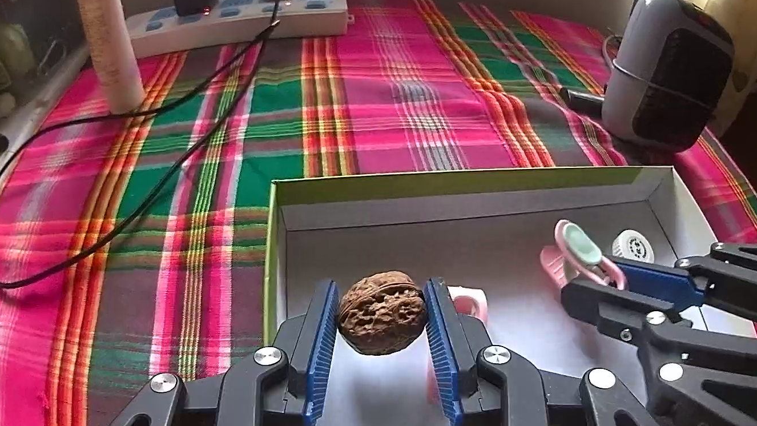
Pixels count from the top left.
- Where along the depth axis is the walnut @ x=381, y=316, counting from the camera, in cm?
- Somewhere near 10.3 centimetres.
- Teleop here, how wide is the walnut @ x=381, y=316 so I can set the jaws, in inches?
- Looks like 1.1 inches.
